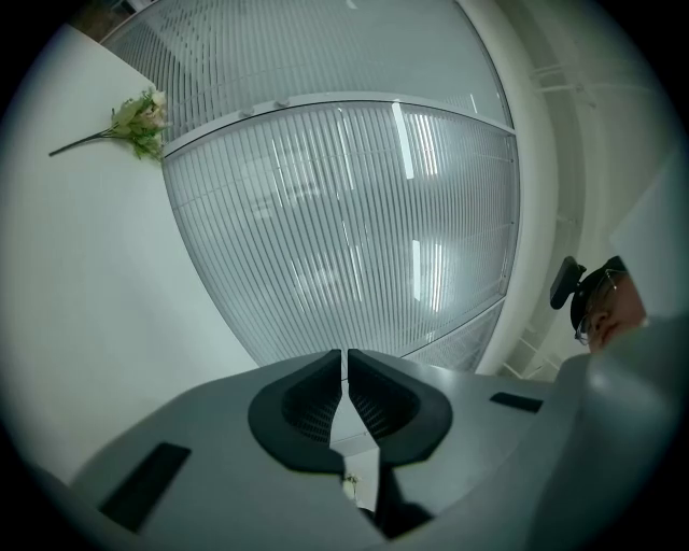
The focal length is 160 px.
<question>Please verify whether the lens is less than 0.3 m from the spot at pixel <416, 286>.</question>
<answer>No</answer>
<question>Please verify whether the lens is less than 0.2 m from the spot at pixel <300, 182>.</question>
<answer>No</answer>
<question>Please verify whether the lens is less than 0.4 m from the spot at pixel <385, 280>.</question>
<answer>No</answer>
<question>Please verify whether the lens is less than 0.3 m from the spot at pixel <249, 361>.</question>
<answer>No</answer>
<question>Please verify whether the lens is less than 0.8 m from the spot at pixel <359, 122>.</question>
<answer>Yes</answer>
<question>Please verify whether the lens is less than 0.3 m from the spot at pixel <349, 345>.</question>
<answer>No</answer>
